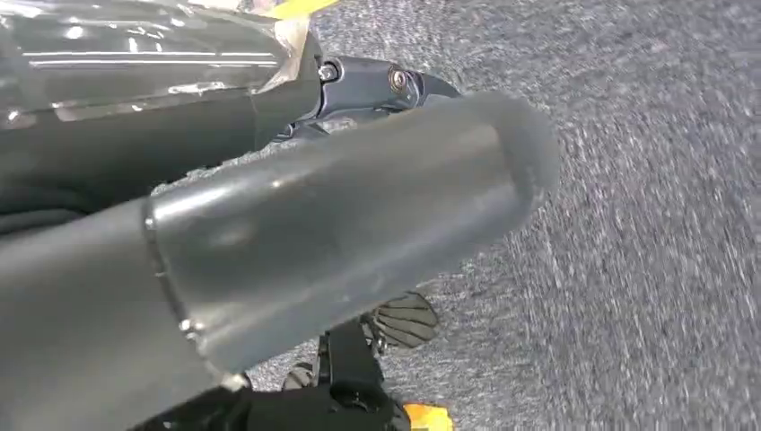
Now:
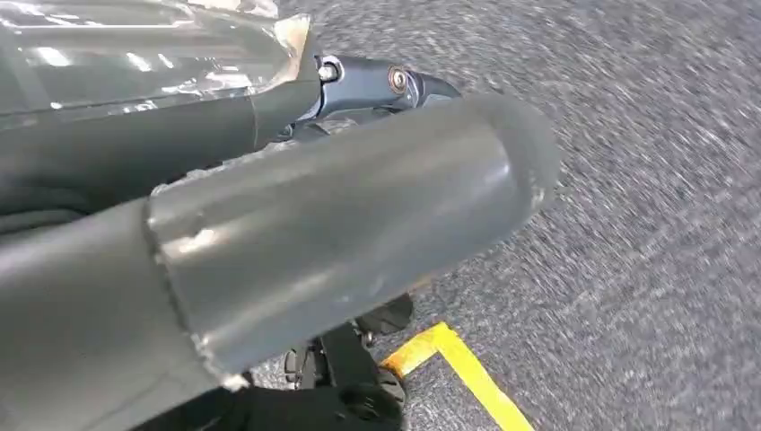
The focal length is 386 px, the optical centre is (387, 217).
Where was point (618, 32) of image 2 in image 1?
[633, 23]
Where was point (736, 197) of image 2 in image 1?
out of view
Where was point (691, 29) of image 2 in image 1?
[710, 16]
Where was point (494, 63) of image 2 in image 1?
[505, 59]
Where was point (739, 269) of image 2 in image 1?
out of view
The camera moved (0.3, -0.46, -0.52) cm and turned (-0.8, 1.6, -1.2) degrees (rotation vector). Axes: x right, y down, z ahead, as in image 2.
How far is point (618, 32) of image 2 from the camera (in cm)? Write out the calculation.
In image 1: (633, 23)
Lens distortion: small
Corrected for the turn = (633, 23) rotated by (0.8, -1.6, 1.2) degrees = (624, 25)
Parallax in y = 25 − 32 = -7 px, too small to triangulate
Depth ≈ 37.9 cm
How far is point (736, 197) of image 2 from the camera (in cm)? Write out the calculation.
In image 1: out of view, so can't triangulate
Depth ≈ 37.3 cm
